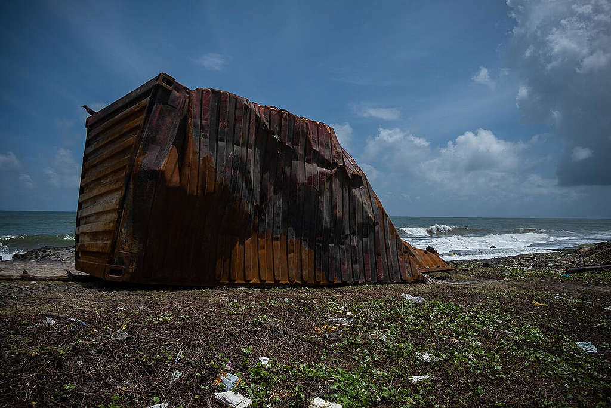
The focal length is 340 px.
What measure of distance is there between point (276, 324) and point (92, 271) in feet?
11.5

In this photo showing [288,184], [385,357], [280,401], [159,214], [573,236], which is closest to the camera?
[280,401]

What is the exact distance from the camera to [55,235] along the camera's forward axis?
26.6m

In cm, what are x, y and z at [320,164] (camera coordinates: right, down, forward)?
(35, -90, 785)

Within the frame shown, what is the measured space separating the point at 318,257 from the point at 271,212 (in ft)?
4.99

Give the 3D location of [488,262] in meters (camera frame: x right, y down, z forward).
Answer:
(8.35, 2.67, 15.71)

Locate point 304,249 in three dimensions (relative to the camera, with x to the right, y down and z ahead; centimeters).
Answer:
(-3, 99, 740)

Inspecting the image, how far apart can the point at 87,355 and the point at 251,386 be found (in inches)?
58.6

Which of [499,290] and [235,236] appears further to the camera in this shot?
[499,290]

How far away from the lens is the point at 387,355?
13.6 feet

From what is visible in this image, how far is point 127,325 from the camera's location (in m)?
3.67

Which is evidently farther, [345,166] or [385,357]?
[345,166]

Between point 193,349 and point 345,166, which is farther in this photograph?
point 345,166

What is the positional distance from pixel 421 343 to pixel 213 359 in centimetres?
272

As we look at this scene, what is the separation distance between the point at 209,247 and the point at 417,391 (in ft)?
13.3

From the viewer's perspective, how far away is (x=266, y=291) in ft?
20.5

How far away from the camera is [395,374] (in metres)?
3.74

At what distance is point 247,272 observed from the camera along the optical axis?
6551 mm

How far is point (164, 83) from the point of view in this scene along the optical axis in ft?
18.4

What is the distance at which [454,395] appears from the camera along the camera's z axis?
11.4 feet

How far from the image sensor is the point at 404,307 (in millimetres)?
6043

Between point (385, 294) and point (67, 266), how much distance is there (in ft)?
33.8

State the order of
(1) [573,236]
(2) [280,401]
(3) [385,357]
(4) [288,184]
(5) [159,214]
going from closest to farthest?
1. (2) [280,401]
2. (3) [385,357]
3. (5) [159,214]
4. (4) [288,184]
5. (1) [573,236]
